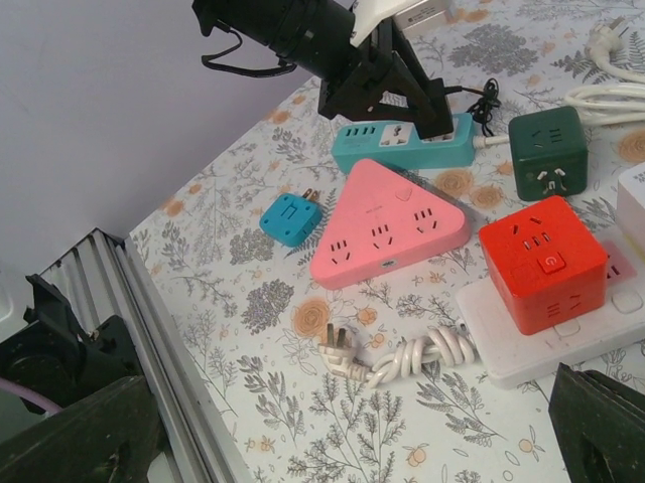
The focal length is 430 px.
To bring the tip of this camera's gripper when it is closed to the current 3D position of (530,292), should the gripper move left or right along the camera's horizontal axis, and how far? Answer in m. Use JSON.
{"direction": "right", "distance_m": 0.114}

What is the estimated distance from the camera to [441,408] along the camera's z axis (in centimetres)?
31.7

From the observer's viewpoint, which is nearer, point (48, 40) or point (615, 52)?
point (615, 52)

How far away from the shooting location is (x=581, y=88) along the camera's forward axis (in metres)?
0.40

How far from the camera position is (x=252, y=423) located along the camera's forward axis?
38.2cm

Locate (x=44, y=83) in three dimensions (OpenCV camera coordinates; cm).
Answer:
(-34.6, -19.8, 56.5)

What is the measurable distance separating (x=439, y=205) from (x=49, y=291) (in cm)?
35.9

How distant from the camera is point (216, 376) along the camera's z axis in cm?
43.0

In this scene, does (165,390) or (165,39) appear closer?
(165,390)

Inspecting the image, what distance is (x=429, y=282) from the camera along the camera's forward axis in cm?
38.3

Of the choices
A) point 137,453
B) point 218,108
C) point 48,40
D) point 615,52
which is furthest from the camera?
point 218,108

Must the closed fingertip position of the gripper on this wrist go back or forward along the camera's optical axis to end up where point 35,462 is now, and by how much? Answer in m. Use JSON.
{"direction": "back", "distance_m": 0.029}

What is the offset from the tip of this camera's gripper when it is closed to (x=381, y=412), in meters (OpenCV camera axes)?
(0.038, 0.099, 0.241)

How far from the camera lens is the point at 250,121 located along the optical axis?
73.3 centimetres

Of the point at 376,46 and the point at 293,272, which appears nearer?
the point at 376,46

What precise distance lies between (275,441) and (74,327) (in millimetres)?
214

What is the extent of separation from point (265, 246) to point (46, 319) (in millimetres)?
219

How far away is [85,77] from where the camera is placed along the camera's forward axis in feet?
1.91

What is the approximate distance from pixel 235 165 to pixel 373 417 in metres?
0.42

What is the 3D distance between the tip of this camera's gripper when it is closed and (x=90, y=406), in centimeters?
5.3

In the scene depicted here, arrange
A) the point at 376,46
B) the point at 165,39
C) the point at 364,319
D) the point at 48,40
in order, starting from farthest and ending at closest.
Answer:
the point at 165,39 > the point at 48,40 > the point at 364,319 > the point at 376,46

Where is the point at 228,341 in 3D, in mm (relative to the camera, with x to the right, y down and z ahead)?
(-95, 103, 449)

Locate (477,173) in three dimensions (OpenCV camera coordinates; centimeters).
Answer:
(15.7, -6.9, 42.9)

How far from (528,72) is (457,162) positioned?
153 millimetres

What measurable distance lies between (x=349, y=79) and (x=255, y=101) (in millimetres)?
417

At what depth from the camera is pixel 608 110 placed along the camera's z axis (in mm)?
371

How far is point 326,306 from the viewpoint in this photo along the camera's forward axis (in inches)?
16.48
